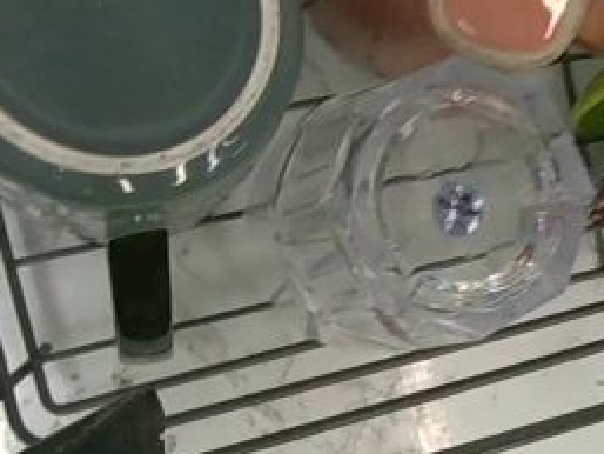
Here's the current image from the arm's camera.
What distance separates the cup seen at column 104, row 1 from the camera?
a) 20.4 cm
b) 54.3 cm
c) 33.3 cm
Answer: a) 20.4 cm
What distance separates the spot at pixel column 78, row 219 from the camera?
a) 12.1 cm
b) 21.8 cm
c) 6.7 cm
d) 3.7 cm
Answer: b) 21.8 cm
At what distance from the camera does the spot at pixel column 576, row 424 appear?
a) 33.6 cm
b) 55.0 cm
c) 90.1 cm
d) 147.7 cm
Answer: a) 33.6 cm
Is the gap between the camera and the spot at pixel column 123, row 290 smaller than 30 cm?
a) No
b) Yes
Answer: b) Yes
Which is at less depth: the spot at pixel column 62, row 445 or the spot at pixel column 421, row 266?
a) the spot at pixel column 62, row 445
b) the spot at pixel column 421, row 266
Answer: a) the spot at pixel column 62, row 445
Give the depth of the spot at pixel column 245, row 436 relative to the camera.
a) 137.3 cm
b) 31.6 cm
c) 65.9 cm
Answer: b) 31.6 cm
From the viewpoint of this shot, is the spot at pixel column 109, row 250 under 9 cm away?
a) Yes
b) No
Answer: b) No
